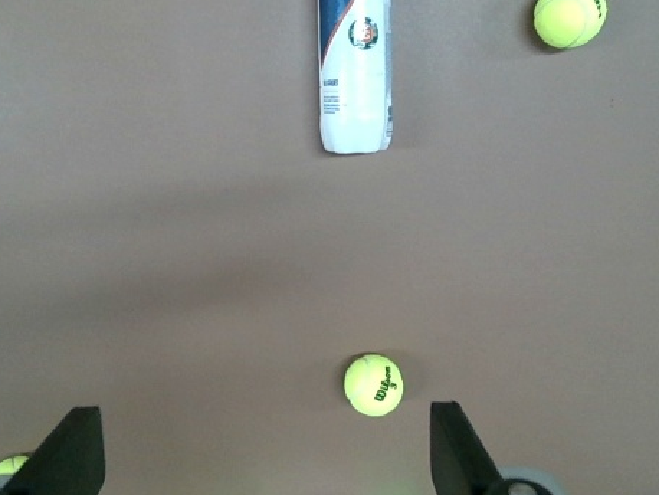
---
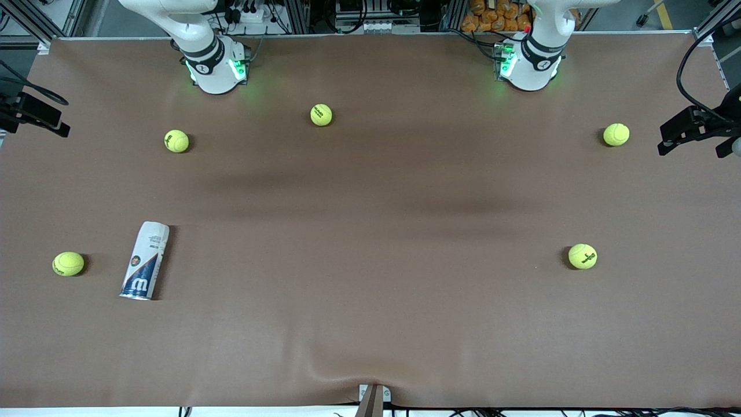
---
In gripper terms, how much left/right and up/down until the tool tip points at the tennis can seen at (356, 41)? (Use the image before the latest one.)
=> Shift it 65mm to the right and 178mm up.
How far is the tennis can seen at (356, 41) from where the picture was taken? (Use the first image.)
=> The tennis can seen at (356, 41) sits about 539mm away.
